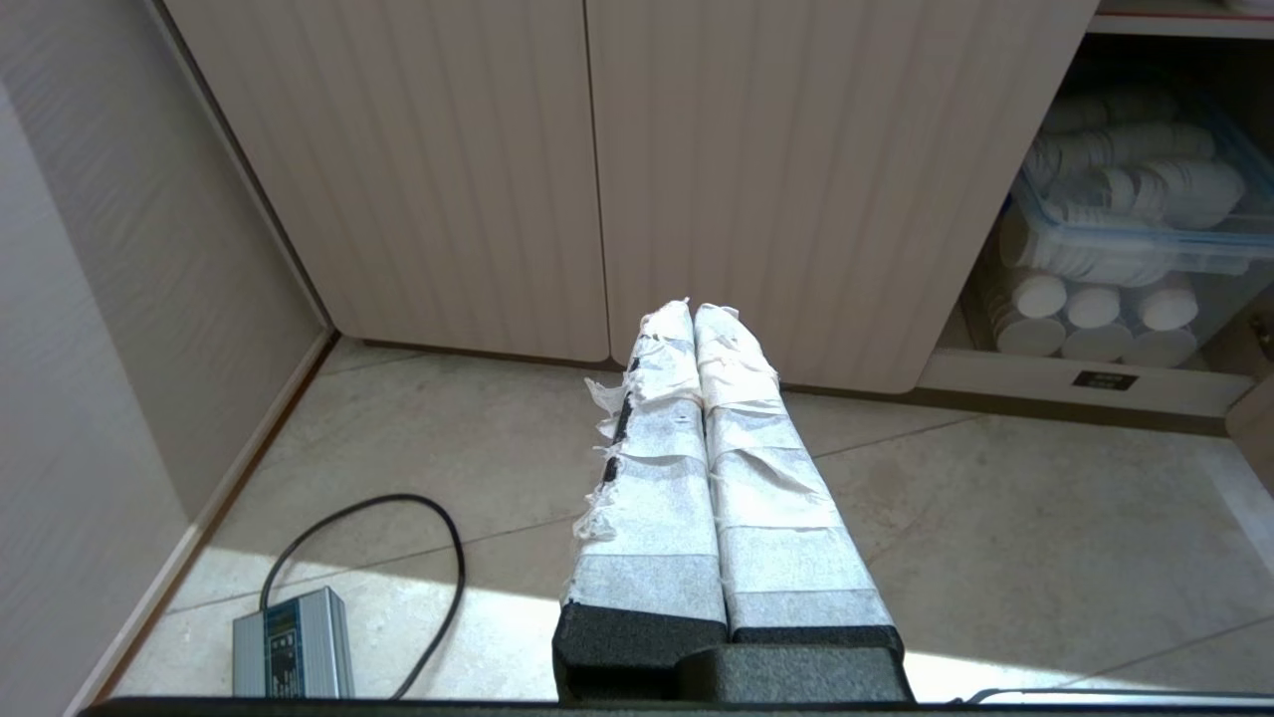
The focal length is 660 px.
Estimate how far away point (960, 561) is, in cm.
80.3
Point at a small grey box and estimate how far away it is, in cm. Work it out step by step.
Location: (290, 638)
Opposite edges: (233, 642), (347, 642)
Apparent size = 347 - 233 = 114 px
Real size: about 12.2 cm
Distance from the camera = focal length * real size / apparent size = 660 * 12.2 / 114 = 70.6 cm
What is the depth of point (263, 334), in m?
0.914
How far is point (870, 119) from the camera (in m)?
0.622
